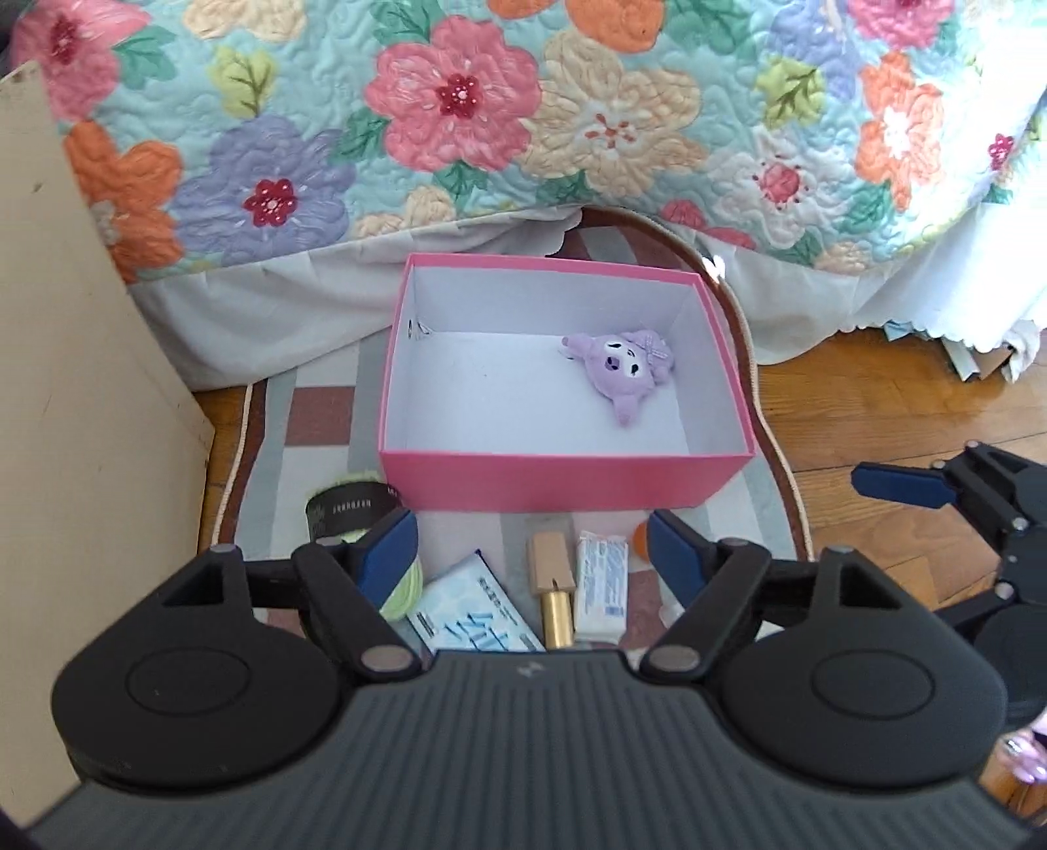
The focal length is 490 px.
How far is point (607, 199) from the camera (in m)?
0.445
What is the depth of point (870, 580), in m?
0.071
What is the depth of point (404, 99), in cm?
35.9
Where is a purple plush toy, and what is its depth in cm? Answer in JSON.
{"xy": [623, 367], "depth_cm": 46.6}
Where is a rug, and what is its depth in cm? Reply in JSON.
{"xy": [311, 420], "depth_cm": 43.8}
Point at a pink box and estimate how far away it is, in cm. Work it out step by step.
Location: (489, 420)
Opposite edges: (565, 510), (570, 260)
Span in pixels = √((570 - 565)² + (510 - 260)²) = 250 px
Actual span ≈ 22.7 cm
Distance = focal length · actual span / span in pixels = 490 · 22.7 / 250 = 44.5 cm
